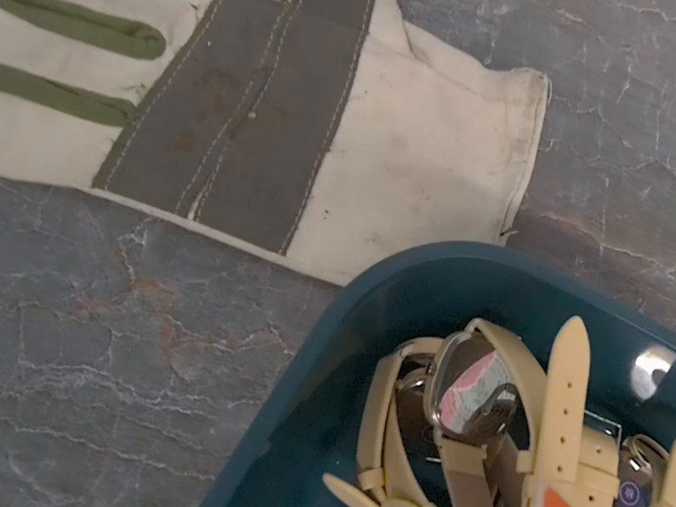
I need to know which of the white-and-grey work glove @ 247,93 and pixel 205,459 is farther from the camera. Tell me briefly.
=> The white-and-grey work glove @ 247,93.
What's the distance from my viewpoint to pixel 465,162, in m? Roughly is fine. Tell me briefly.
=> Its depth is about 0.30 metres.
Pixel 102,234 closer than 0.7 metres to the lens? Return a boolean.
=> True
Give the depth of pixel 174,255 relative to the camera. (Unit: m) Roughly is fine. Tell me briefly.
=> Pixel 174,255 sits about 0.29 metres away.
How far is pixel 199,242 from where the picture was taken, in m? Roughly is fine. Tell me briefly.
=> It's about 0.29 metres away.
